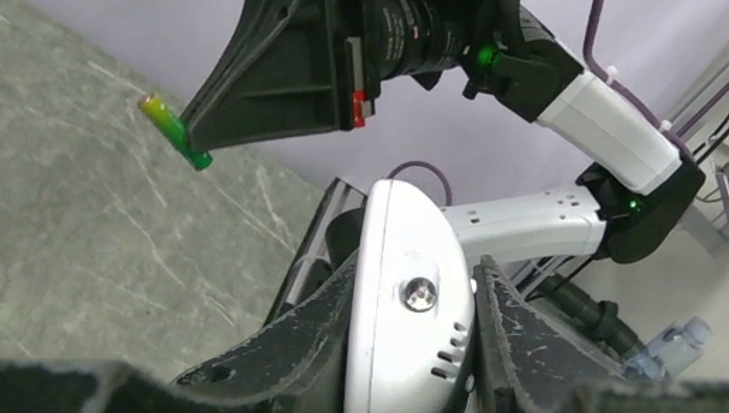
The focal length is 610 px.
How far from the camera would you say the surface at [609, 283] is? About 104.5 centimeters
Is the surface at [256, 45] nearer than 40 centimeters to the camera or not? Yes
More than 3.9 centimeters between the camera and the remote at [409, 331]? Yes
